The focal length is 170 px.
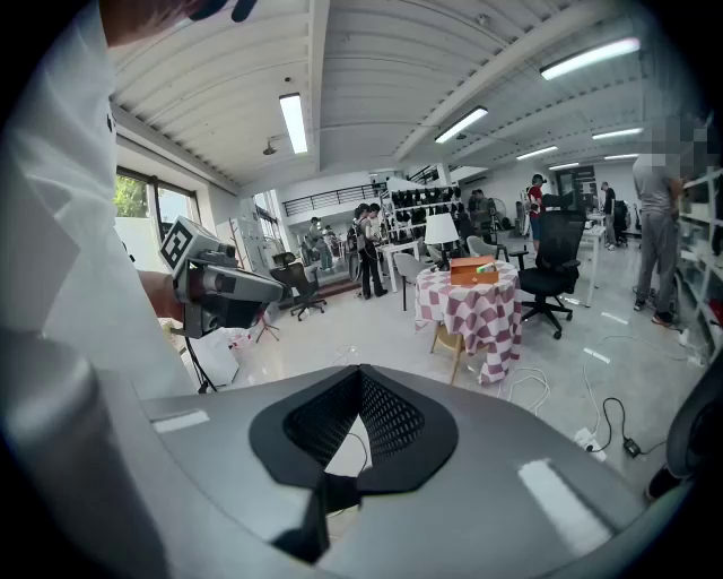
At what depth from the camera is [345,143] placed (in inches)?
104.74

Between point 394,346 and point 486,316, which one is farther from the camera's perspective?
point 394,346

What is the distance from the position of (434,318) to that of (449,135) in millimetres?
3168

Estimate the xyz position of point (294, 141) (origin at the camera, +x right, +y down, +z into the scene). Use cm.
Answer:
(-86.2, -183.2, 172.2)

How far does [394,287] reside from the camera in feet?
9.173

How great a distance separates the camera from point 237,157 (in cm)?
216.7

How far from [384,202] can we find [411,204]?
705mm

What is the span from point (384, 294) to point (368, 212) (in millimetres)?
1478

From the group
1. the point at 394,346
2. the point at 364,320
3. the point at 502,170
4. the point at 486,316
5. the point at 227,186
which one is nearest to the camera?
the point at 486,316

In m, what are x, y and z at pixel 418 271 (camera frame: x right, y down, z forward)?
(0.593, -0.136, 1.725)

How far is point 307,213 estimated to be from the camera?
13.731 feet

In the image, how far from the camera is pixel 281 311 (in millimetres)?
3337

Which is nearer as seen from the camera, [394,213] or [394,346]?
[394,346]

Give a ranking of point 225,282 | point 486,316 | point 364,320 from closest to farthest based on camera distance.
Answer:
point 225,282 → point 486,316 → point 364,320

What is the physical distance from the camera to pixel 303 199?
4.076 meters

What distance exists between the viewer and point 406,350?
4.951 feet

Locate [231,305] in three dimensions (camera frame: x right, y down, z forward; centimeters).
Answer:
(-17.0, 2.7, 19.0)

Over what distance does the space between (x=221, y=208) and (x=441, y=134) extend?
4.192 m

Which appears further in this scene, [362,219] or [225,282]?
[362,219]

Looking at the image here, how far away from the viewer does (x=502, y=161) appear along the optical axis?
10.612 feet

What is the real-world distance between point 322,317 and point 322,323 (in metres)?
0.236

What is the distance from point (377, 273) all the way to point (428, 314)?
79.31 inches

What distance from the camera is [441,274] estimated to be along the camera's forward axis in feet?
3.373
